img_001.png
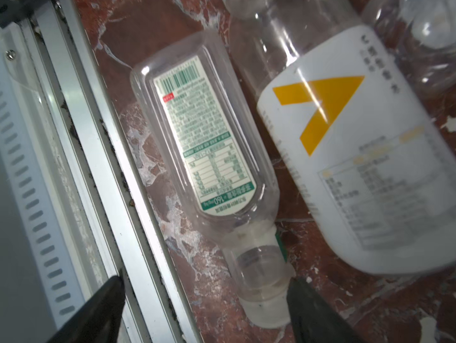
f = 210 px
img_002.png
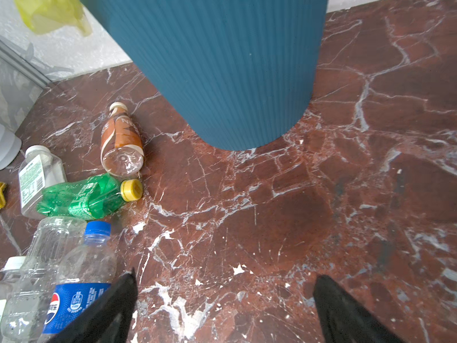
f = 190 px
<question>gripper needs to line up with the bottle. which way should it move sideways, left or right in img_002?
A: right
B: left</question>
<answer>B</answer>
